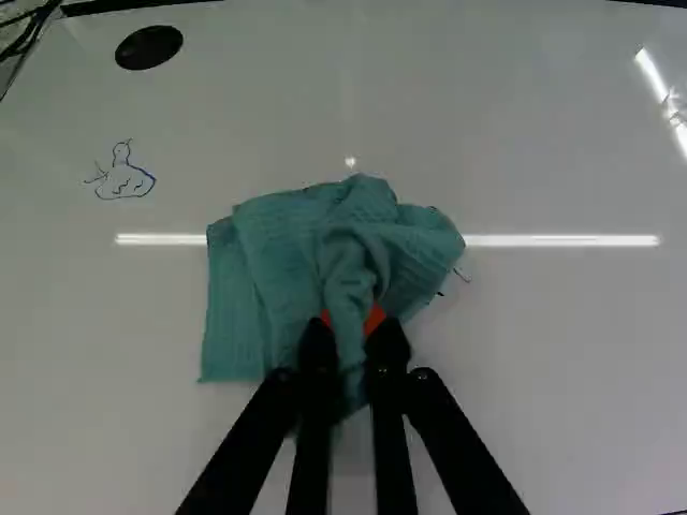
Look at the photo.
[request] I want to know how far the point at (366,142) is from the camera. Measure in metres. Round it. Tell me briefly.
[reply] It's 0.27 metres away.
[request] The towel at (283,258) is less than 0.25 metres from camera, true? Yes or no?
[reply] yes
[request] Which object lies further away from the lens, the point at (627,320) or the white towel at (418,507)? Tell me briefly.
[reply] I don't see a white towel.
